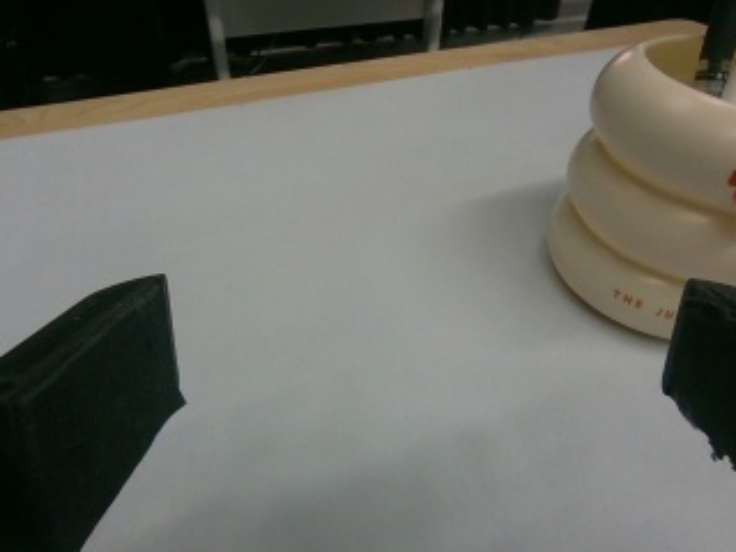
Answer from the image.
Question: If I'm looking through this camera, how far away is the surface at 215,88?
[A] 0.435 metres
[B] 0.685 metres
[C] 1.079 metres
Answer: [A]

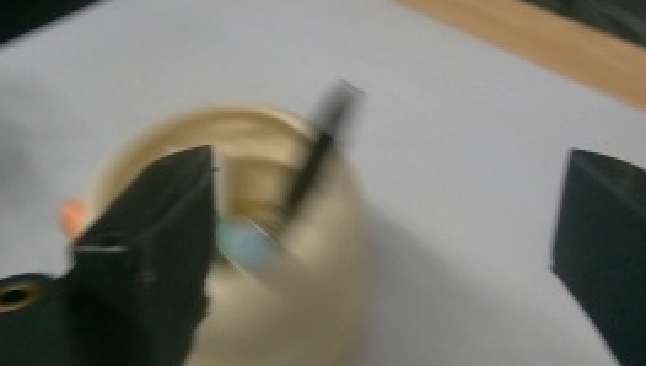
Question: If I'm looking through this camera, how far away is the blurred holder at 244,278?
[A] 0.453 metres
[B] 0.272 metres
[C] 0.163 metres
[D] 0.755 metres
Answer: [C]

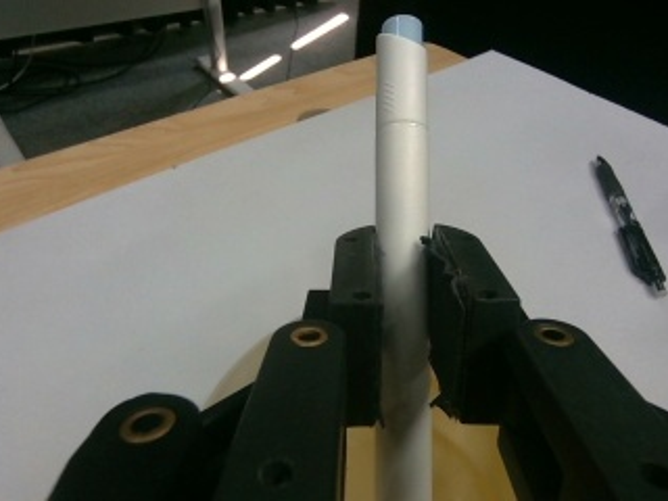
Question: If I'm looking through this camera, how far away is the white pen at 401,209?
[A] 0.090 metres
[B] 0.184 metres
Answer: [A]

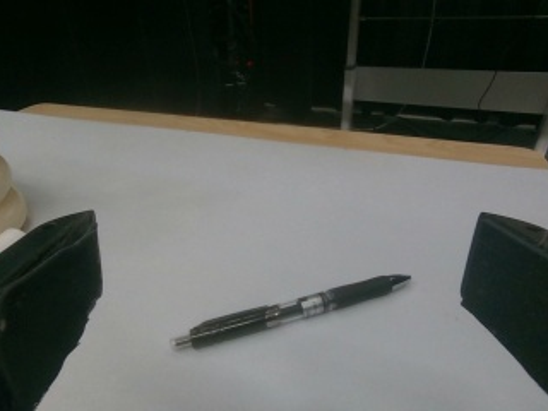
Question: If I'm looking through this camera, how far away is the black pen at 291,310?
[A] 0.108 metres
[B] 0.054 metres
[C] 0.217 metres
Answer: [C]

